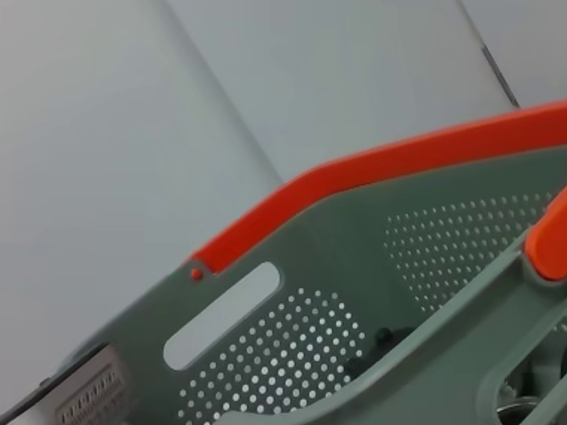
Which object lies further away from the lens, pixel column 566, row 418 or pixel column 158, row 3?

pixel column 158, row 3

Distance of pixel column 223, row 400 from camera < 50 centimeters?

nope

From this vantage point, how far off is pixel column 497, row 55, in centimeters?

58.0 centimeters

